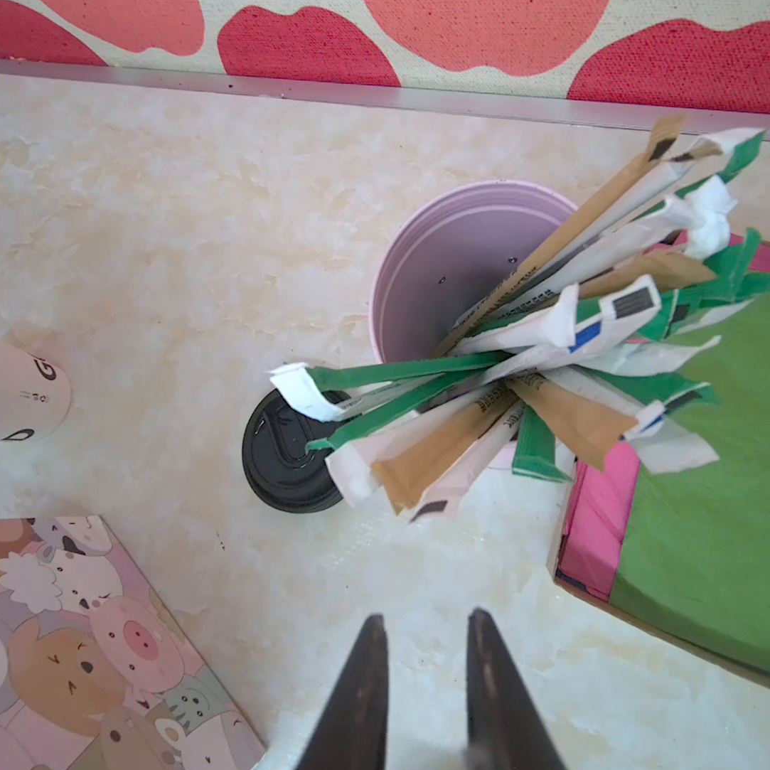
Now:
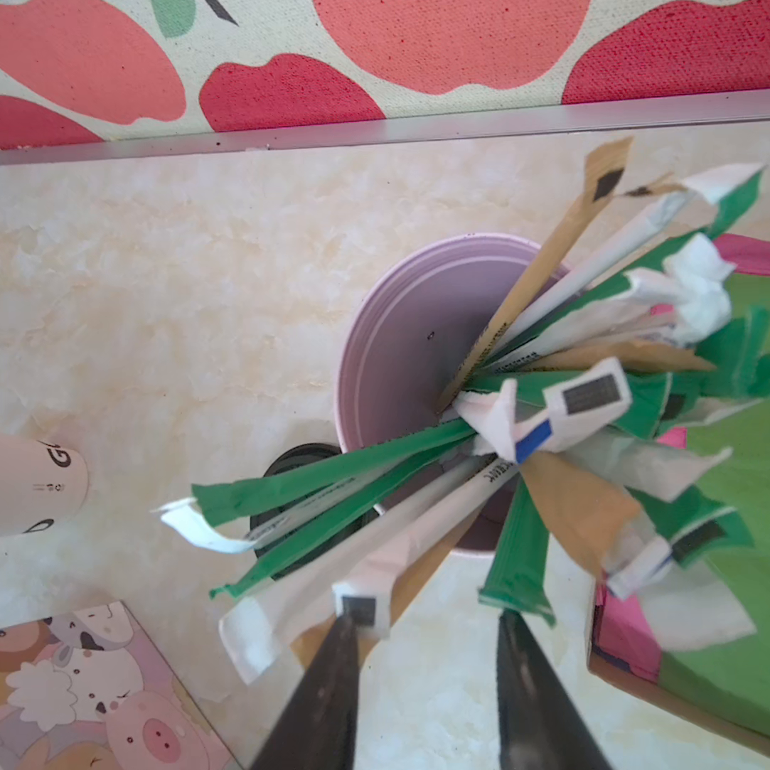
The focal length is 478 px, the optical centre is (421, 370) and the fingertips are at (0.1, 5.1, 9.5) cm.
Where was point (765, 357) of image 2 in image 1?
[749, 274]
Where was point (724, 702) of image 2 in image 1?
[663, 616]
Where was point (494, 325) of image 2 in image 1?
[527, 265]
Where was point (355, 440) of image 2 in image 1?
[384, 355]
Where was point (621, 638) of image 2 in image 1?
[581, 563]
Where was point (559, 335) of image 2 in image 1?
[585, 264]
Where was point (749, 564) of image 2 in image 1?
[695, 504]
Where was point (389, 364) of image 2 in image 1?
[405, 299]
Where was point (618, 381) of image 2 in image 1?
[652, 292]
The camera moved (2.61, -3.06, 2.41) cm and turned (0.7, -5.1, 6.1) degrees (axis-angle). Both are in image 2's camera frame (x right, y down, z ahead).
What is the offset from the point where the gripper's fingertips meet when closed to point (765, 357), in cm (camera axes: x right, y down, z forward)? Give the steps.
Same point in image 1: (749, 274)
Lens distortion: small
Corrected for the turn = (749, 274) rotated by (-0.7, 5.1, -6.1) degrees = (802, 235)
Parallax in y = 235 - 357 = -122 px
Pixels from centre = 235 - 370 = -135 px
Depth = (focal length × move down - pixels from centre × move ahead) / parallax = (478 × (-3.06) - (-135) × 2.41) / (-122) = (-1462.68 - (-325.35)) / (-122) = -1137.33 / (-122) = 9.3 cm
Right of the camera = (x - centre x) × depth / focal length = (765 - 421) × 9.3 / 478 = 6.7 cm
Down from the camera = (y - centre y) × depth / focal length = (357 - 370) × 9.3 / 478 = -0.3 cm
Offset = (right, down, depth) - fingertips = (6.7, -0.3, 9.3) - (0.1, 5.1, 9.5) = (6.6, -5.4, -0.2) cm
Would closing now pinch that exact spot? no
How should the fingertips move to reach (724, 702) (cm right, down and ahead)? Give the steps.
Same point in image 1: (663, 616)
Lens distortion: small
Corrected for the turn = (663, 616) rotated by (-0.7, 5.1, -6.1) degrees = (748, 606)
Parallax in y = 606 - 702 = -96 px
Pixels from centre = 606 - 370 = 236 px
Depth = (focal length × move down - pixels from centre × move ahead) / parallax = (478 × (-3.06) - 236 × 2.41) / (-96) = (-1462.68 - 568.76) / (-96) = -2031.44 / (-96) = 21.2 cm
Right of the camera ≈ 13.5 cm
Down from the camera ≈ 13.8 cm
Offset = (right, down, depth) - fingertips = (13.5, 13.8, 21.2) - (0.1, 5.1, 9.5) = (13.4, 8.7, 11.7) cm
Would closing now pinch that exact spot? no
